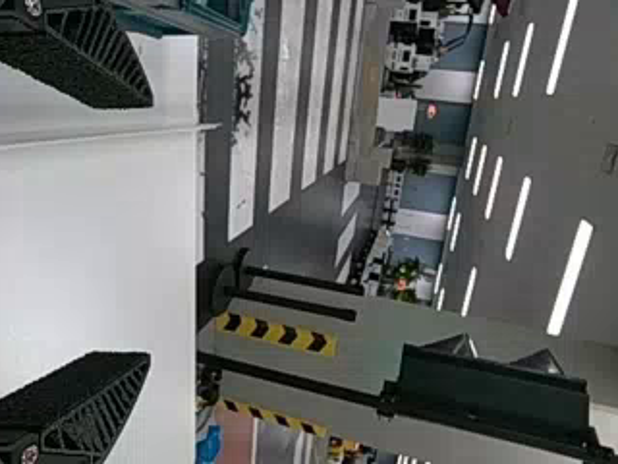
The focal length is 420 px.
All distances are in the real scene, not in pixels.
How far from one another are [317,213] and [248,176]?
239.1 cm

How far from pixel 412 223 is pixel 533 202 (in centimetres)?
1051.7

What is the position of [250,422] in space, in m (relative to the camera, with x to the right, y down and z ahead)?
(-0.433, 1.398, 3.069)

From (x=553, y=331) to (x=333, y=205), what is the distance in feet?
10.642

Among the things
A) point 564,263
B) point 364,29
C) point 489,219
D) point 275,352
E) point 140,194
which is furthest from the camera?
point 489,219

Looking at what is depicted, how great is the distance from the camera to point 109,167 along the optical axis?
1.600ft

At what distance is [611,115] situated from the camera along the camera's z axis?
12.242ft

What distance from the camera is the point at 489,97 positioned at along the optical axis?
1083.2 centimetres

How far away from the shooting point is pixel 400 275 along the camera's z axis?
12.277 m

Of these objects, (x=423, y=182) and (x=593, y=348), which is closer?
(x=593, y=348)

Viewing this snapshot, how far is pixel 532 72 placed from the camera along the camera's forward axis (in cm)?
698.4

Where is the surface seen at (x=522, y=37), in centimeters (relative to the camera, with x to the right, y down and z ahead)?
(420.7, -383.7, 817.7)

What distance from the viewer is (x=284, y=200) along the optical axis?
3.795m

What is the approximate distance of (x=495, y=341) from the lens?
2.809 meters

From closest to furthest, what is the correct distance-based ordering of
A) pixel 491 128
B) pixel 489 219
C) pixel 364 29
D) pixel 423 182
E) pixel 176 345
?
pixel 176 345
pixel 364 29
pixel 489 219
pixel 491 128
pixel 423 182

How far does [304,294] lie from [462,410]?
1.823 m

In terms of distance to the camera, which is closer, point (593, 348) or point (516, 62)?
point (593, 348)

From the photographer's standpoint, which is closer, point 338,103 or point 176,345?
point 176,345

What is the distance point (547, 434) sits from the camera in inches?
63.36

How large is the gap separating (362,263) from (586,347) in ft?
24.679

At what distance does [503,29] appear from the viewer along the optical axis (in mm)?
10693

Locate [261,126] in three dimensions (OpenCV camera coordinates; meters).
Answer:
(-0.334, -0.742, 2.947)

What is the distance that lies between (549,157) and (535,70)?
2.293 m
